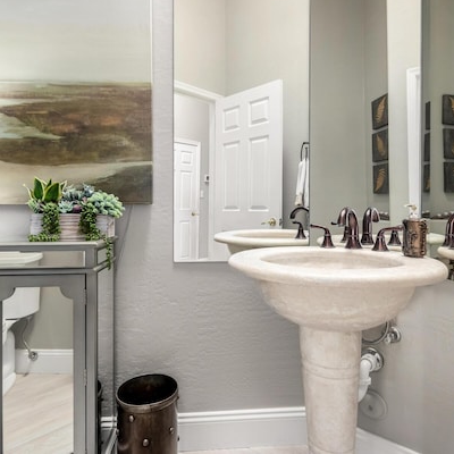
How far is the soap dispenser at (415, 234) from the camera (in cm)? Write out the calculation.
Edges: (414, 204), (414, 257)
Real size ~ 18.2 cm
Size in pixels = 257 - 204 = 53 px
Focal length ~ 310 px
Depth = focal length * real size / size in pixels = 310 * 18.2 / 53 = 106.5 cm
